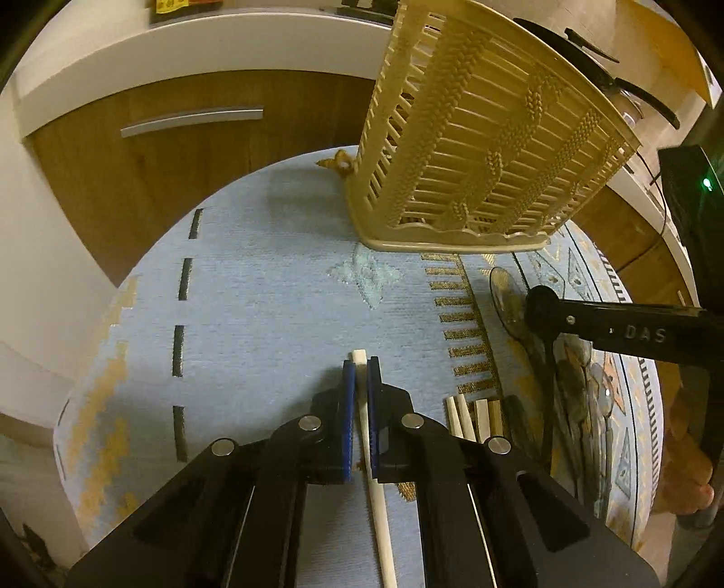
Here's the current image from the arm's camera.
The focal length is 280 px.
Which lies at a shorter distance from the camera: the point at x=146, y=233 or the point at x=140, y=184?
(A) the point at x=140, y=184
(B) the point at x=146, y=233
(A) the point at x=140, y=184
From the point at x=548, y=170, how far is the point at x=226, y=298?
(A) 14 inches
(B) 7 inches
(B) 7 inches
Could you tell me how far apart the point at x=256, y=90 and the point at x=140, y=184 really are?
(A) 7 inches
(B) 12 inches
(A) 7 inches
